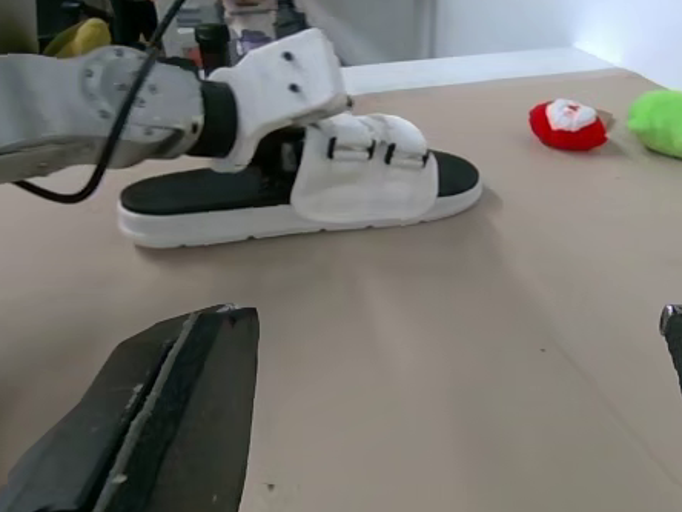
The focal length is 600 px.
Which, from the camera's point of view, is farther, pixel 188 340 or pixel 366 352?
pixel 366 352

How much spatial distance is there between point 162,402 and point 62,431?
1.0 centimetres

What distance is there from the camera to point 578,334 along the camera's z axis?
1.134 ft

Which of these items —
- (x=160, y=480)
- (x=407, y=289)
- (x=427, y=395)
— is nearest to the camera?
(x=160, y=480)

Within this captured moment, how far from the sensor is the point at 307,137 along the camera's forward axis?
385 mm

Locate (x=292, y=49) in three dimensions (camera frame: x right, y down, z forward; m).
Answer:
(-0.029, -0.121, 0.354)

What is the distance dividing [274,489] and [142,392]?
21.1 cm

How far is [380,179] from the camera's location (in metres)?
0.42

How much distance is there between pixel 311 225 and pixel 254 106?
0.318ft

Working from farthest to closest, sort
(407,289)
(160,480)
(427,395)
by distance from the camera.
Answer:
(407,289) → (427,395) → (160,480)

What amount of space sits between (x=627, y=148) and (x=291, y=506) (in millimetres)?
499

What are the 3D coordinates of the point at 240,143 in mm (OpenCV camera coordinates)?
(-62, -69, 375)

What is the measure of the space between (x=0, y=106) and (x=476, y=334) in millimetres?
275

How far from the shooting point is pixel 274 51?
35.8cm

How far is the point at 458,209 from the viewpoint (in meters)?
0.46

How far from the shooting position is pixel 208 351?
0.08m

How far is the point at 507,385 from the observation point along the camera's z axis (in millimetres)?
313

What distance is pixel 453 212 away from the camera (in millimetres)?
458

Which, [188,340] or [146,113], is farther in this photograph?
[146,113]

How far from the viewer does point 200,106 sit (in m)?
0.36

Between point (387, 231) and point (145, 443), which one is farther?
point (387, 231)

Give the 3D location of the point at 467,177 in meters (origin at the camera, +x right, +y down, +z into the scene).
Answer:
(0.099, -0.063, 0.464)

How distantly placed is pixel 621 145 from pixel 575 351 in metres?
0.34
